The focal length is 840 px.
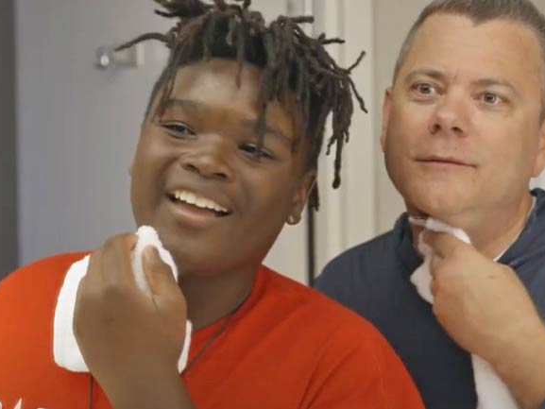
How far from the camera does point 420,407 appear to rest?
0.80 meters

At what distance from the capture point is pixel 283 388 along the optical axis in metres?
0.76

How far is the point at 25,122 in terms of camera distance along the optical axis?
195cm

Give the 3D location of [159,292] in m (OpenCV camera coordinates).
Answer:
(-0.09, 0.07, 0.66)

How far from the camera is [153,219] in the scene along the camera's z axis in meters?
0.77

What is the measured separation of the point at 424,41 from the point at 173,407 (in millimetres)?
592

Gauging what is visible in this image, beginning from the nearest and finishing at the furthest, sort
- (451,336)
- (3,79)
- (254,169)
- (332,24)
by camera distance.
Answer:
(254,169) < (451,336) < (332,24) < (3,79)

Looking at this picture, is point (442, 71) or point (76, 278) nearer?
point (76, 278)

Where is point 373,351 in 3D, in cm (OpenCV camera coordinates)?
(9, 14, 78)

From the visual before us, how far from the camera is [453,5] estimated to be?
1.04 metres

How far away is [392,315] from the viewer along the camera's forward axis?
43.2 inches

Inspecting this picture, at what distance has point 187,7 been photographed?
0.86 m

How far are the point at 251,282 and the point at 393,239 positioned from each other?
38 centimetres

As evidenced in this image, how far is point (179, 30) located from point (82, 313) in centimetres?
32

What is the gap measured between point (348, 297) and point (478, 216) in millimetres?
233

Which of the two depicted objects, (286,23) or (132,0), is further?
(132,0)

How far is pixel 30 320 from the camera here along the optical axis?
0.84m

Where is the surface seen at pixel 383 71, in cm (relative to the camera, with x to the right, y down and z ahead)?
(20, -24, 153)

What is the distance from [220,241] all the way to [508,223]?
0.47 metres

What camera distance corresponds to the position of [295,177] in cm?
82

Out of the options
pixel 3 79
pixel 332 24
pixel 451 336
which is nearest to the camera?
pixel 451 336

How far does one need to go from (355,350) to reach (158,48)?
1095 mm

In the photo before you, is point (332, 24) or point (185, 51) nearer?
point (185, 51)
